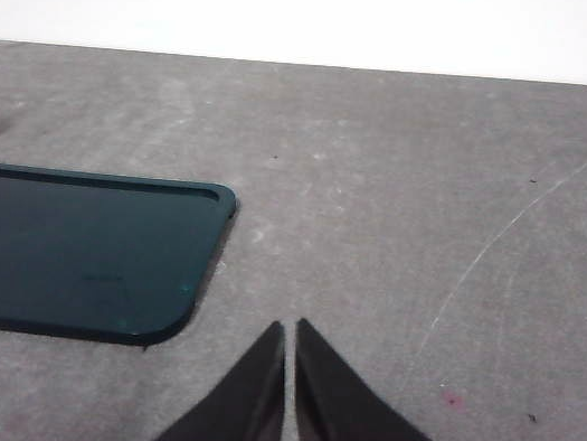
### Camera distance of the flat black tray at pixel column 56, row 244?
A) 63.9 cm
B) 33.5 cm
B)

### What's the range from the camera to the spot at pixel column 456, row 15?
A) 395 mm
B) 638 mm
B)

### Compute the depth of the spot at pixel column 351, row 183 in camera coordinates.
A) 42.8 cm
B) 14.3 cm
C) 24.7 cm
A)

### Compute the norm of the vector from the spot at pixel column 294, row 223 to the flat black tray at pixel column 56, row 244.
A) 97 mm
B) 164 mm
B)

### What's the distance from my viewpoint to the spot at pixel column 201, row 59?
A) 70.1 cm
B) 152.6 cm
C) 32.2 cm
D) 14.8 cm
A)

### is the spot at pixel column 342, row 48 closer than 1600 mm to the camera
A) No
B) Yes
B)

